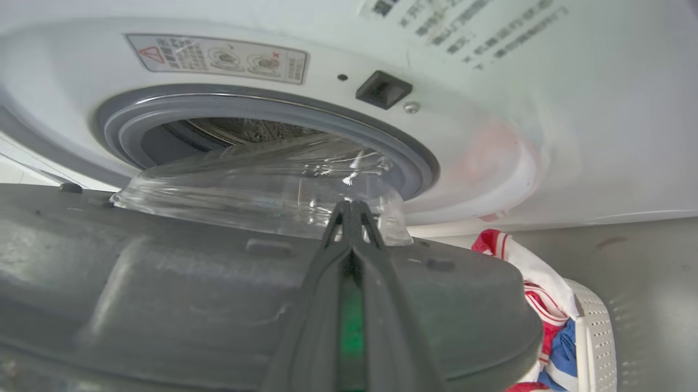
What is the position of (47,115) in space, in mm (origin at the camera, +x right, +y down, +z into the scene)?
(-222, -57, 189)

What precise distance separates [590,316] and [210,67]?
484 millimetres

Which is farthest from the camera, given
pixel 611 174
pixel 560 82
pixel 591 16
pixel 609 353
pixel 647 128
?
pixel 609 353

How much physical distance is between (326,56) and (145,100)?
12.5cm

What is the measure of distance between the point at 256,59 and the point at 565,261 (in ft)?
1.862

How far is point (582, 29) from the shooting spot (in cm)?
7.8

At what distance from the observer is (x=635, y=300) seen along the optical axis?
0.370 metres

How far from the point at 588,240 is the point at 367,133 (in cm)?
48.3

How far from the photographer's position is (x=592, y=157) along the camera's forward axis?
16.2cm

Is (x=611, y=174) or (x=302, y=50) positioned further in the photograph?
(x=611, y=174)

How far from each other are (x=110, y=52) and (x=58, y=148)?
20.8 centimetres

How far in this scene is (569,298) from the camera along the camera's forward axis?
317 millimetres

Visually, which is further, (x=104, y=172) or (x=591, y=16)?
(x=104, y=172)

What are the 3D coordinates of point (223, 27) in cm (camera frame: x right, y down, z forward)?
(-5.1, -6.9, 11.0)

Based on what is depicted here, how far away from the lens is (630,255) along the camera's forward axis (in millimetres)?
383

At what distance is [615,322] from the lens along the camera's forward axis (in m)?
0.383

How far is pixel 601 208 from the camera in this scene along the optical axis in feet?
0.919

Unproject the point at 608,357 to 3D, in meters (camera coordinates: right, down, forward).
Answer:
(0.360, 0.228, 0.345)

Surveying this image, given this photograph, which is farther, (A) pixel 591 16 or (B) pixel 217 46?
(B) pixel 217 46

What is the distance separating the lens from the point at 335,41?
4.28 inches

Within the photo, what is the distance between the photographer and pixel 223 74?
0.139 meters

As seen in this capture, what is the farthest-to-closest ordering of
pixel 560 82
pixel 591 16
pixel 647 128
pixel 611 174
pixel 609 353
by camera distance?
pixel 609 353 > pixel 611 174 > pixel 647 128 > pixel 560 82 > pixel 591 16

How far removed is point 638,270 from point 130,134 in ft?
2.093
